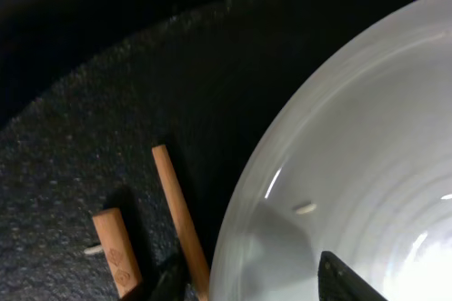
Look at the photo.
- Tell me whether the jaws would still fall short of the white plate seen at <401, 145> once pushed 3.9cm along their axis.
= No
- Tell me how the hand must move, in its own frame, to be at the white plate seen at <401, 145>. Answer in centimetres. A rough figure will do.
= right 5, up 3 and forward 2
